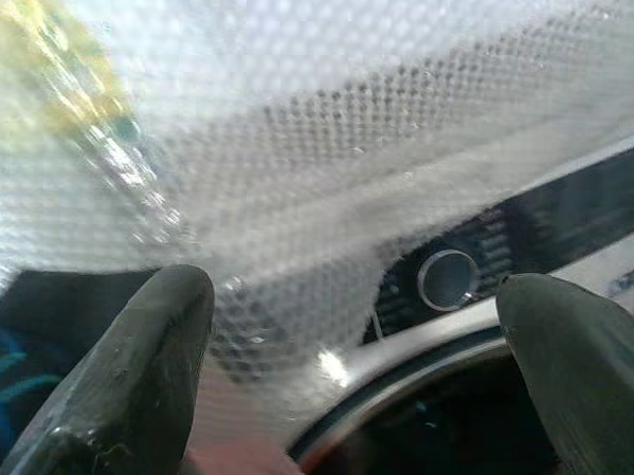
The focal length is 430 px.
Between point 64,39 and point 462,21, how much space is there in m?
0.16

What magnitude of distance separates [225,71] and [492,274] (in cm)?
25.2

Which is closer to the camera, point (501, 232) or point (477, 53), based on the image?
point (477, 53)

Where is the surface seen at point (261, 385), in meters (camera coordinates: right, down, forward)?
(-0.033, 0.088, 0.254)

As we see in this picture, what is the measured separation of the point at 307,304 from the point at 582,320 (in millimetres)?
184

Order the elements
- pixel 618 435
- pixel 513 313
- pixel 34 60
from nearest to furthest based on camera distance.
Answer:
pixel 618 435 → pixel 513 313 → pixel 34 60

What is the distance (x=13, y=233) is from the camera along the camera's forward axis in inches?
7.20

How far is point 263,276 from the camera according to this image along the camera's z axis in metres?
0.23

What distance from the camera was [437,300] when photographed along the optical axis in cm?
32.1

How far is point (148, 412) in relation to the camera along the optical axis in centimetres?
6.3

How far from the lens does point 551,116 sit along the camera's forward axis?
0.801 feet

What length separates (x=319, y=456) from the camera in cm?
34.2

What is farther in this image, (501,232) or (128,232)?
(501,232)

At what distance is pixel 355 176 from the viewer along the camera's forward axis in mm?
226

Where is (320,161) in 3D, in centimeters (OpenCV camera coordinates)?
(0.1, -3.8, 21.4)

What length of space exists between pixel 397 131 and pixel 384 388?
0.22 m

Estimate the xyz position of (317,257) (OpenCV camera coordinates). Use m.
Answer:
(0.000, 0.011, 0.240)

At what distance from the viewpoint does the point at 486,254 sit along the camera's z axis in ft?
1.03

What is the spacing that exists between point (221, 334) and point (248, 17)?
0.500 feet

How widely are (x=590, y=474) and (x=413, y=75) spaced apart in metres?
0.18

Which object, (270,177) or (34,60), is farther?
(270,177)

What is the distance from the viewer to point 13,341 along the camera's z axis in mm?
138

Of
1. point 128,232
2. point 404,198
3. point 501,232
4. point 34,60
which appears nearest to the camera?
point 34,60
